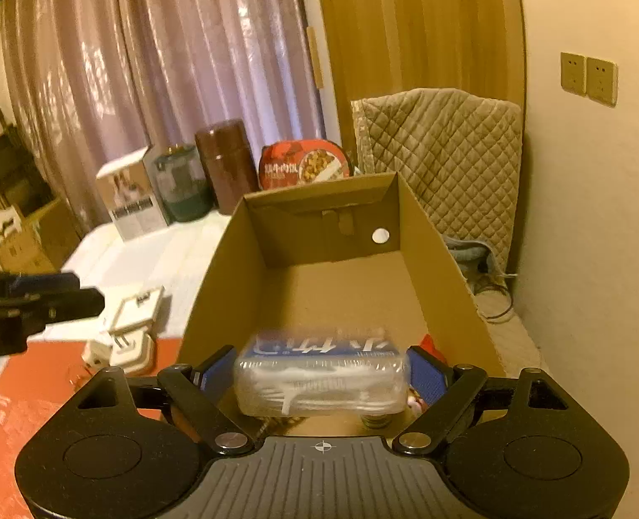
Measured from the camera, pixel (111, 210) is 61 cm away.
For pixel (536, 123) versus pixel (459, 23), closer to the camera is pixel (459, 23).
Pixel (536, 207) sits 68 cm from the camera.
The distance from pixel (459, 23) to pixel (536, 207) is 51 cm.
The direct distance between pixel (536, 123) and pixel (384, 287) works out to 63 cm.
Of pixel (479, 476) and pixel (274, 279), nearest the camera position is pixel (479, 476).
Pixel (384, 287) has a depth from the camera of 41 cm.
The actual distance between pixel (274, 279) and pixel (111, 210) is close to 47 cm.
